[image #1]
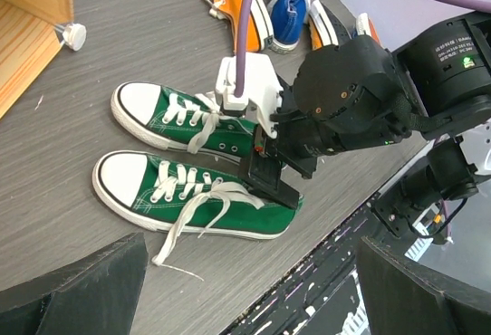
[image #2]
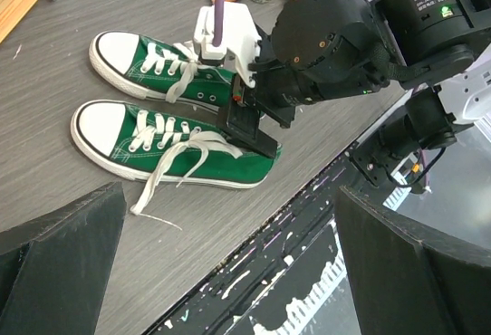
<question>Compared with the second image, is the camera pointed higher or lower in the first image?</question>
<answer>higher</answer>
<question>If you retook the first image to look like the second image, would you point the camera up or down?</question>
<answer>down</answer>
